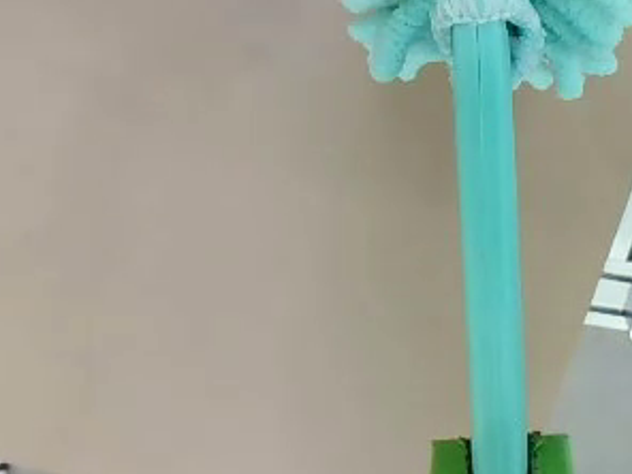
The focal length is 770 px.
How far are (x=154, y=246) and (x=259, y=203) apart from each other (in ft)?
0.199

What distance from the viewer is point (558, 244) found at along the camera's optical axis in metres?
0.374

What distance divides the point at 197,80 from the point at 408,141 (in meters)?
0.101

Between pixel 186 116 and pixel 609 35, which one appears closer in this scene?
pixel 609 35

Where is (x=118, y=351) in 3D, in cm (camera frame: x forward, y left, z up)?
(42.5, 11.2, -6.3)

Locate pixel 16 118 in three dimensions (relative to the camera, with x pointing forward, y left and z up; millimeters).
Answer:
(362, 149, 58)

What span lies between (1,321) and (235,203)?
0.163 meters

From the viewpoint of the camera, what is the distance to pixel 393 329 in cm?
40.5

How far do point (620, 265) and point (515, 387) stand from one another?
17.16 inches

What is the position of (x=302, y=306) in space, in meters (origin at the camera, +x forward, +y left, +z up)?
(0.402, 0.008, -0.036)

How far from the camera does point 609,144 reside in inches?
13.63

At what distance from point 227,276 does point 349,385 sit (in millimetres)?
93

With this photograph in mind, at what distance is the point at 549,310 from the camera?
392mm

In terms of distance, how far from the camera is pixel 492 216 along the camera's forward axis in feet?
0.438

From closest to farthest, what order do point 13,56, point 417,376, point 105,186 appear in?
point 13,56 → point 105,186 → point 417,376

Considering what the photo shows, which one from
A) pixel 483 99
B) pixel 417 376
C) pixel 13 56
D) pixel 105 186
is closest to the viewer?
pixel 483 99

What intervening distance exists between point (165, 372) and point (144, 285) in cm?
5.8

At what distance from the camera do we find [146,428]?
452 millimetres

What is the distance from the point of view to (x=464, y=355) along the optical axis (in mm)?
411

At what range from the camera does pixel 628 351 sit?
1457 millimetres

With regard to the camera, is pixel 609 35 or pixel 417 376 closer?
pixel 609 35

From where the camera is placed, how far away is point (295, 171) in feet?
1.199
